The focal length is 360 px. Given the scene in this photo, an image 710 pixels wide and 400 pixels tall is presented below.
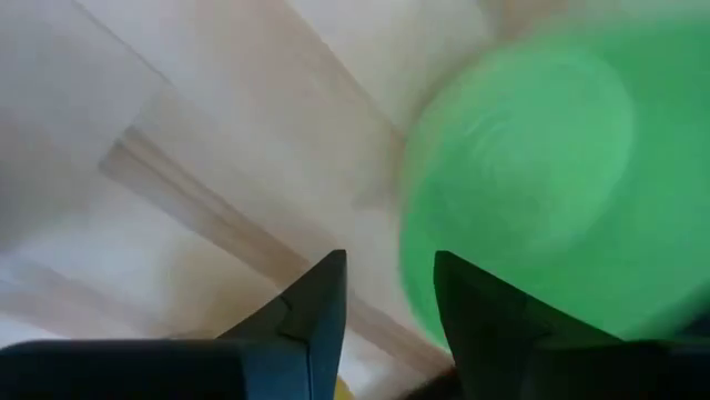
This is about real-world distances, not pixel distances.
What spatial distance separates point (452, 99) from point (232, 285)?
0.401 feet

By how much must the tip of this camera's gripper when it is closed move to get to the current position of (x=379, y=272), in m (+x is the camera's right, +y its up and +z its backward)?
(0.000, -0.014, -0.060)

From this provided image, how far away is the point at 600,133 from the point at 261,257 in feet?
0.489

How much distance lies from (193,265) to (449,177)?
0.374 ft

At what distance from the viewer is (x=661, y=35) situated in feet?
0.412

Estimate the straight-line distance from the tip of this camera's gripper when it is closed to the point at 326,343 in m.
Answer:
0.040

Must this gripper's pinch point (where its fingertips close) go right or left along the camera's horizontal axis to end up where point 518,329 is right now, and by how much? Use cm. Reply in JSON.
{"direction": "right", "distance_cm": 1.7}

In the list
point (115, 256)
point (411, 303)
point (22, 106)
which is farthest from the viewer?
point (411, 303)

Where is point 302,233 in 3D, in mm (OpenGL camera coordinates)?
(-23, -13, -153)

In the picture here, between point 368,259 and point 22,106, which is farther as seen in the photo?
point 368,259

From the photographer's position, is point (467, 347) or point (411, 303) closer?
point (467, 347)

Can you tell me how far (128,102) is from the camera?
0.117 metres

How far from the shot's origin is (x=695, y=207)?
160 millimetres

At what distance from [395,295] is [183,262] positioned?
3.88 inches

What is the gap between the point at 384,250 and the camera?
0.163 m

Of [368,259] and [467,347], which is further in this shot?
[368,259]

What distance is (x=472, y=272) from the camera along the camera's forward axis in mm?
88

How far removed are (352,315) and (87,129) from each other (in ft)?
0.445

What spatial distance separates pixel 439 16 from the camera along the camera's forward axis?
0.375 ft

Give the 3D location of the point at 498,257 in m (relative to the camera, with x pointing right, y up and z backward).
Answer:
(0.063, -0.024, -0.160)

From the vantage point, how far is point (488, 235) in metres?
0.156

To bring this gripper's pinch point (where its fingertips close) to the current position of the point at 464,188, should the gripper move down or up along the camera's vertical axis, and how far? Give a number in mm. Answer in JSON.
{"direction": "up", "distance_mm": 24}

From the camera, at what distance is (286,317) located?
0.065m

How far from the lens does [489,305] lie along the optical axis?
0.071 meters

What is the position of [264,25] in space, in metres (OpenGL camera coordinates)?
(-0.028, 0.055, -0.110)

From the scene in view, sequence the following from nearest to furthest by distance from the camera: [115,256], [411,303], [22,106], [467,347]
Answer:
[467,347], [22,106], [115,256], [411,303]

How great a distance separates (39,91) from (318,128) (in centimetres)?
8.8
